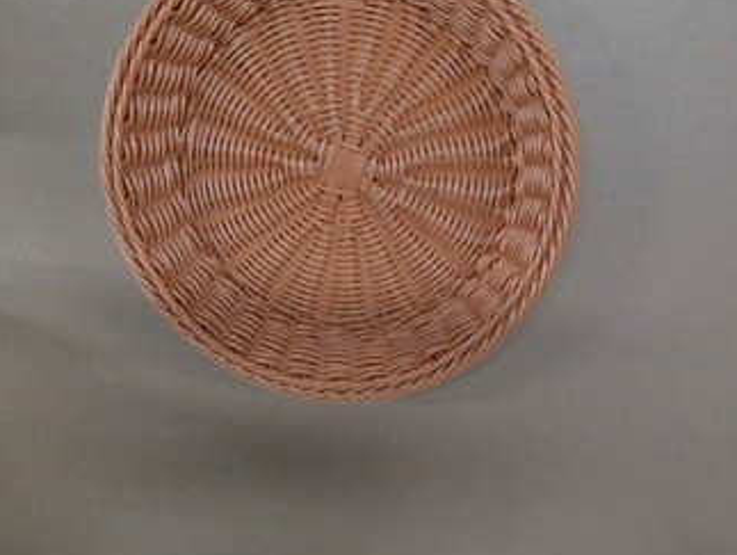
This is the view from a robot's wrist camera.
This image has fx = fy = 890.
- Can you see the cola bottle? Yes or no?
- No.
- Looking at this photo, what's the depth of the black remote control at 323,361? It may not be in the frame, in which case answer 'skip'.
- skip
